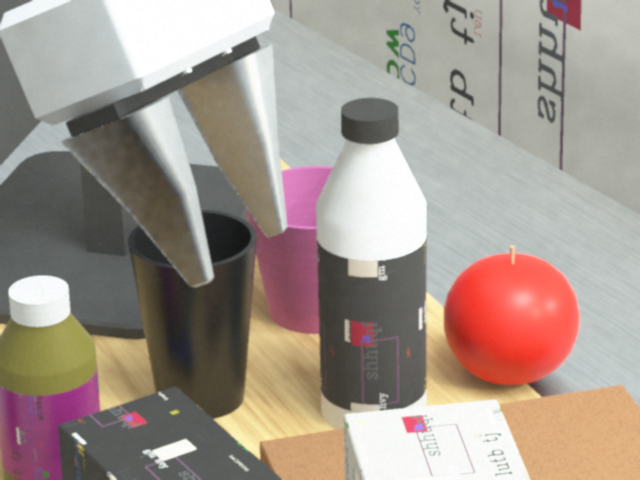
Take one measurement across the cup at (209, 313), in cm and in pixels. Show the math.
Actual size ≈ 6.0 cm
Endpoints: (140, 308), (250, 317)
Size in the image = √((250 − 140)² + (317 − 308)²) = 110 px
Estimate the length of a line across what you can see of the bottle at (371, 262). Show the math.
Actual size ≈ 5.7 cm
Endpoints: (317, 263), (425, 262)
Size in the image = √((425 − 317)² + (263 − 262)²) = 108 px
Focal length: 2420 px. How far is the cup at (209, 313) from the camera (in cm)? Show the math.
Distance from the camera = focal length × actual size / size in the image = 2420 × 6.0 / 110 = 132.0 cm
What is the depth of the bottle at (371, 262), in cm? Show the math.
Distance from the camera = focal length × actual size / size in the image = 2420 × 5.7 / 108 = 127.7 cm
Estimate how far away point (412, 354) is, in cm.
129.3
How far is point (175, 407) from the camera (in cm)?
119.3
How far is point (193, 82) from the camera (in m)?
0.921
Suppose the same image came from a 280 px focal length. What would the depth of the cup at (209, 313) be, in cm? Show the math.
Distance from the camera = focal length × actual size / size in the image = 280 × 6.0 / 110 = 15.3 cm
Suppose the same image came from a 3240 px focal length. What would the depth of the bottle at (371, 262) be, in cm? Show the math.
Distance from the camera = focal length × actual size / size in the image = 3240 × 5.7 / 108 = 171.0 cm
